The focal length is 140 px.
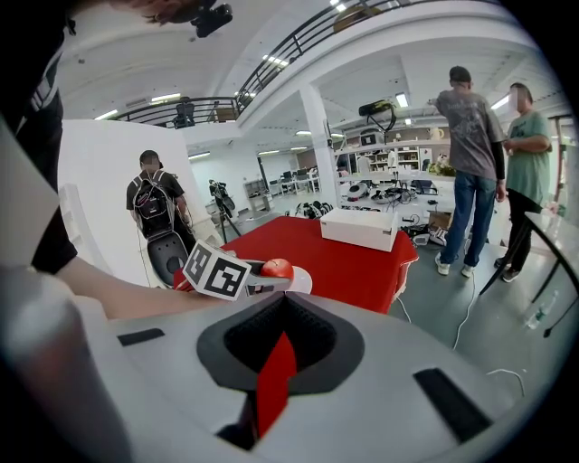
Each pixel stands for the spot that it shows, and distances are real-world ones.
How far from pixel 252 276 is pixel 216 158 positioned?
5.203 m

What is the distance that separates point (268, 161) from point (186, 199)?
457.9 cm

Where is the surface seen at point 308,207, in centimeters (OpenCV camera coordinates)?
(33.9, -34.3, 226.3)

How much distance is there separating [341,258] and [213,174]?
5035 millimetres

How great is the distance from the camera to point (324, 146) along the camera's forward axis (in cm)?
194.5

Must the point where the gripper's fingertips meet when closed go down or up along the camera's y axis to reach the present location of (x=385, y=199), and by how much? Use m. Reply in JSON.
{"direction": "up", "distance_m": 0.453}

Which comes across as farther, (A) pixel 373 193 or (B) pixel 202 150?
(B) pixel 202 150

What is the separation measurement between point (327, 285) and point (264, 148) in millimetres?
5925

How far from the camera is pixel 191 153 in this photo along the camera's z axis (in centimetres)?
358.0

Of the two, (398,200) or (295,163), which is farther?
(295,163)

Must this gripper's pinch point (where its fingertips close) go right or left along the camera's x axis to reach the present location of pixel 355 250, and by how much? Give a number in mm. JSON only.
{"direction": "right", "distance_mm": 214}

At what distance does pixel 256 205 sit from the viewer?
5191mm

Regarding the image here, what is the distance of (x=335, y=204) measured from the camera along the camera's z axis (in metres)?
2.338

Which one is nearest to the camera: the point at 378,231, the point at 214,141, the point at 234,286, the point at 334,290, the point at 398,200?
the point at 234,286

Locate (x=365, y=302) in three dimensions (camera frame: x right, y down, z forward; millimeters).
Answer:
(158, 154, 241)

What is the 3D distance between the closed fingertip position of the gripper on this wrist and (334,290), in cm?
23.7

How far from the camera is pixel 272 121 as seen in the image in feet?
10.968

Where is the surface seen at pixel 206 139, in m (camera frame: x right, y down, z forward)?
(-2.064, -2.223, 2.787)

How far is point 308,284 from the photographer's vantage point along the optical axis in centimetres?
32.6

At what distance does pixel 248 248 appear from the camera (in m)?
0.594

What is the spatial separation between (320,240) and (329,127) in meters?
2.160

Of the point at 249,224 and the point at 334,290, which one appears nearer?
the point at 334,290

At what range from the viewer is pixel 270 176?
5.673 meters

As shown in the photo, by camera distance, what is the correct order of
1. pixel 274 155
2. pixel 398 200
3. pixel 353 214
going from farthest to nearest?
pixel 274 155
pixel 398 200
pixel 353 214

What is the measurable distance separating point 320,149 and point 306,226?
75.26 inches

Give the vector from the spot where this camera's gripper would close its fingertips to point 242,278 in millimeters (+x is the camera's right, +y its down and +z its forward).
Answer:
(-67, 28, 97)

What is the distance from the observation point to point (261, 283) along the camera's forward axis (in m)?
0.241
